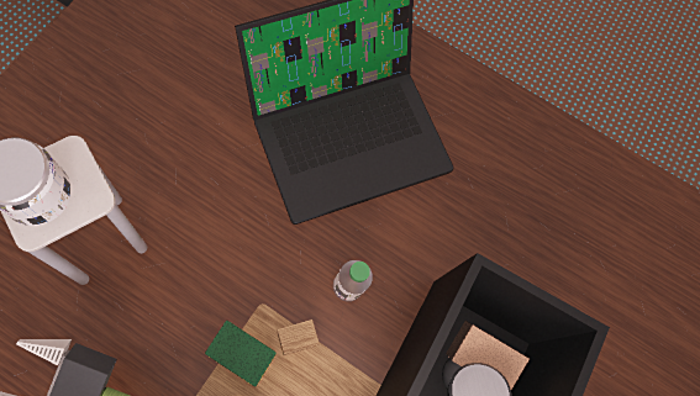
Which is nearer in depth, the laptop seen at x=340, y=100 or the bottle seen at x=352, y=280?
the bottle
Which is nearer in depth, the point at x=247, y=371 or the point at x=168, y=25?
the point at x=247, y=371
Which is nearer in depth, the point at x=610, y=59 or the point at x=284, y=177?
the point at x=284, y=177
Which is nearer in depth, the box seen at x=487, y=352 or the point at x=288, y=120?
the box seen at x=487, y=352
